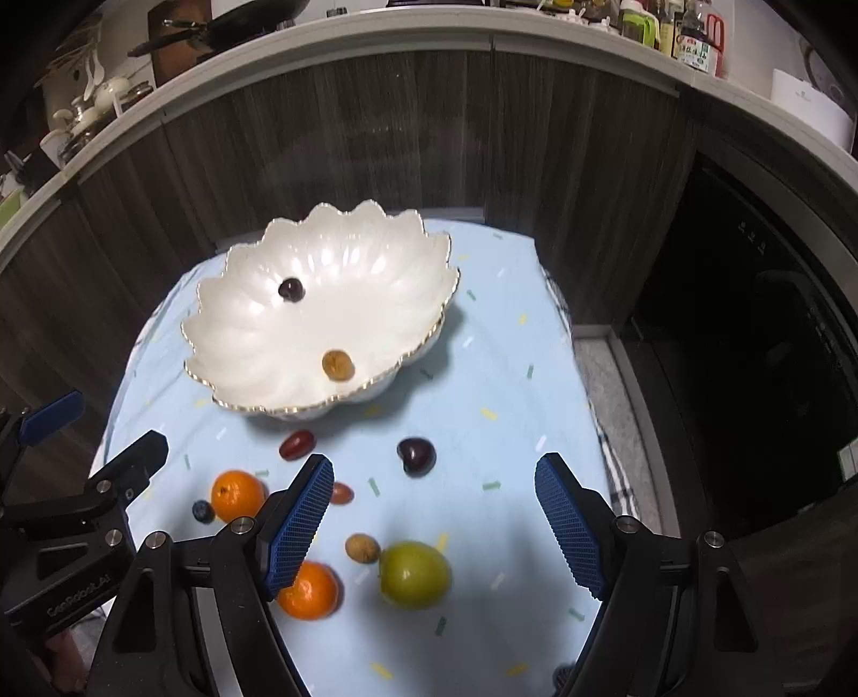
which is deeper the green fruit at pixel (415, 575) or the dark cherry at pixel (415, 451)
the dark cherry
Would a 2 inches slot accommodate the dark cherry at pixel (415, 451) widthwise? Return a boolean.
true
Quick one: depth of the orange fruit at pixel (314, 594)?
6.6 inches
